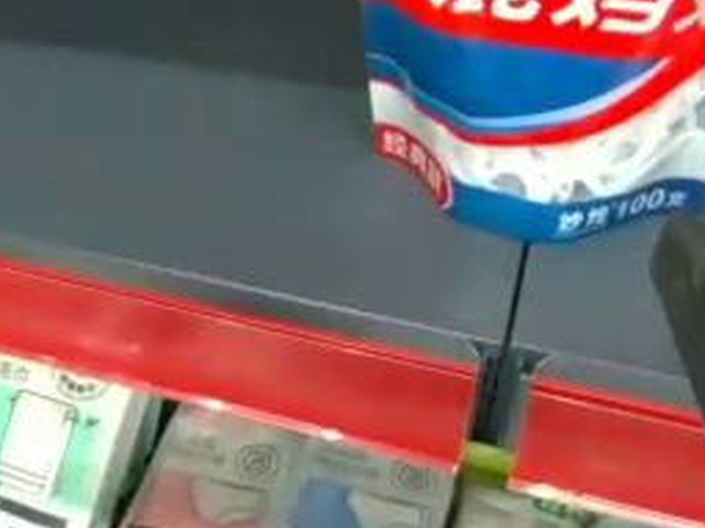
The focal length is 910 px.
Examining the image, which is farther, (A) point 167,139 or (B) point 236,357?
(A) point 167,139

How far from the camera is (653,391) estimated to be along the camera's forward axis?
0.291m

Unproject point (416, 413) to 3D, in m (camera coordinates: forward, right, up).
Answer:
(0.308, 0.020, -0.050)

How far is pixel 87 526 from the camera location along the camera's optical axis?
65.9 cm

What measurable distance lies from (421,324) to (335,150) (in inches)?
4.20

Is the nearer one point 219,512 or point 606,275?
point 606,275

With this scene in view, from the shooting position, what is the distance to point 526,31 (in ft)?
0.970

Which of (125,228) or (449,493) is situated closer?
(125,228)

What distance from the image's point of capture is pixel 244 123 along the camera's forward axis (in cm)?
39.6

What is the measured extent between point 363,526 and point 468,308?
15.95 inches

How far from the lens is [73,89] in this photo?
0.415 metres

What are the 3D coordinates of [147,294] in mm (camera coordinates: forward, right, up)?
(321, -75, -11)

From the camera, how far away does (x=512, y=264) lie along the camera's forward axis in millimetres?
335

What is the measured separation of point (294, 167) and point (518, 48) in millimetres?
110

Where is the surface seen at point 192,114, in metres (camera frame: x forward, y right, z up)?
(0.400, -0.073, 0.066)

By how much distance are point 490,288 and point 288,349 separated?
2.88 inches

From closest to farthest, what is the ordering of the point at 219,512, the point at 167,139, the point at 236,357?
the point at 236,357 < the point at 167,139 < the point at 219,512

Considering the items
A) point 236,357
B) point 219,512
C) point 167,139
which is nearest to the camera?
point 236,357

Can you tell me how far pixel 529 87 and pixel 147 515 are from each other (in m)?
0.507

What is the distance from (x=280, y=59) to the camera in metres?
0.439

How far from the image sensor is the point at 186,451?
0.725 meters

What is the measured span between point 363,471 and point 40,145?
16.32 inches

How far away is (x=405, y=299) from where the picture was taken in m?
0.316
